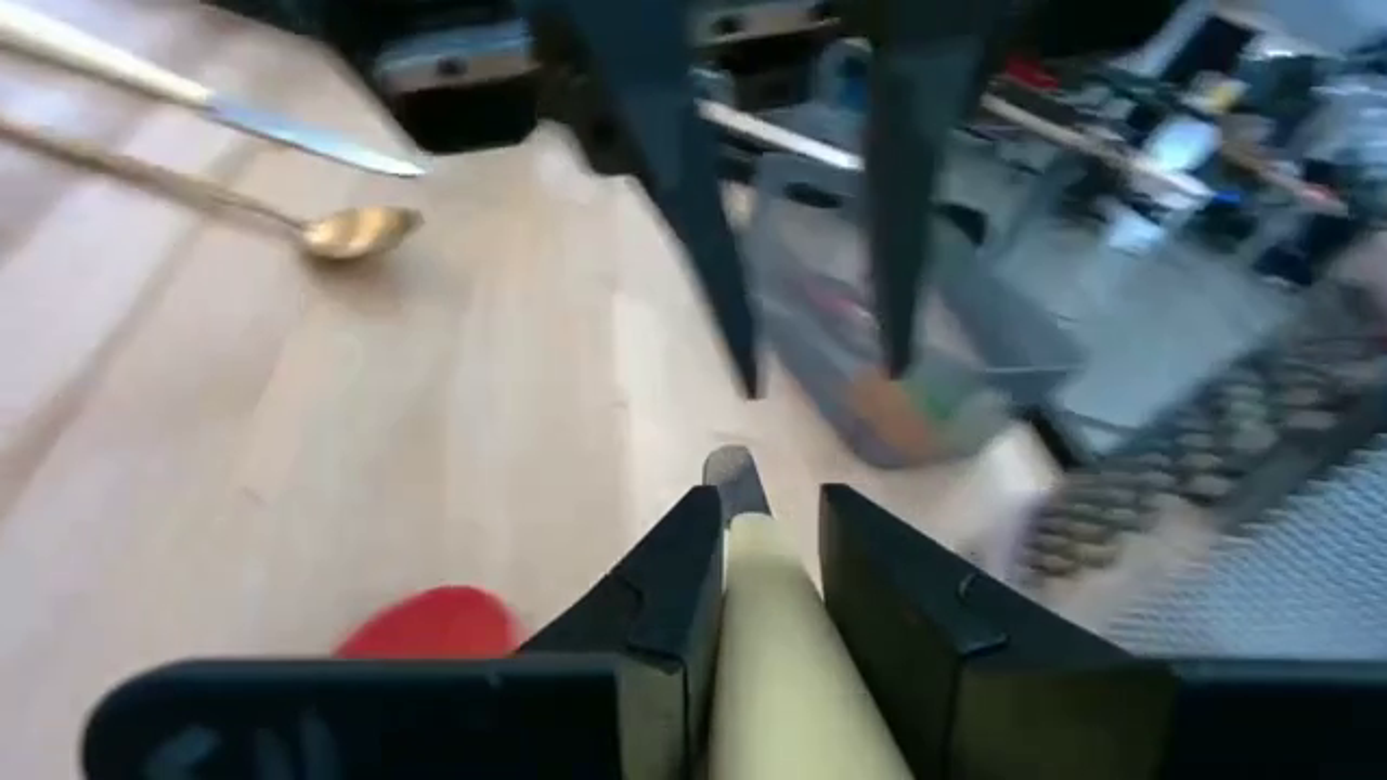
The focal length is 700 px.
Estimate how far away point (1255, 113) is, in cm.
409.5
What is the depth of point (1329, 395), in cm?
20.8
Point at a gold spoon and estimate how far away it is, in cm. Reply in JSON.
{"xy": [354, 235], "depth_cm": 31.8}
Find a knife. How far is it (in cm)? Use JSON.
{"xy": [70, 42], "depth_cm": 35.8}
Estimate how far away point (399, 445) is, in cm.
26.3
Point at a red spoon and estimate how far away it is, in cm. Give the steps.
Pixel: (449, 625)
Edges: (367, 621), (514, 621)
Apparent span = 514 - 367 = 147 px
Physical span ≈ 4.2 cm
Distance = focal length · physical span / apparent span = 700 · 4.2 / 147 = 20.0 cm
